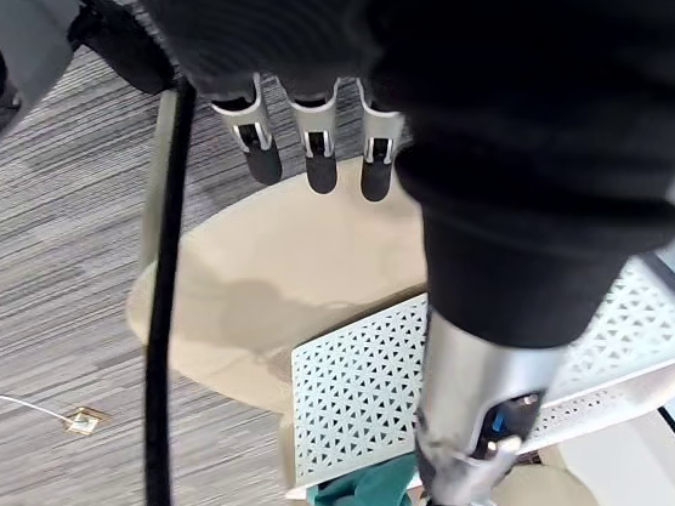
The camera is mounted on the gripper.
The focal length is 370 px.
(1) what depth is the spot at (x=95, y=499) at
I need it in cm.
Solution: The camera is 165.6 cm from the spot at (x=95, y=499).
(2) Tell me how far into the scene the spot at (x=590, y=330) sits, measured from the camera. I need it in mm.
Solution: Somewhere near 297 mm.
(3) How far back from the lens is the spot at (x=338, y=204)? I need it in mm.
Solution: It's 263 mm away.
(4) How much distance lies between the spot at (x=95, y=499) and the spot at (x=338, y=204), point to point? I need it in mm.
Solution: Estimated: 2083 mm.
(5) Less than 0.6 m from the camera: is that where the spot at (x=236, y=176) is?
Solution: No.
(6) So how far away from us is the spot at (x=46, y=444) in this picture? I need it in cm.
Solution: Around 124.4 cm.
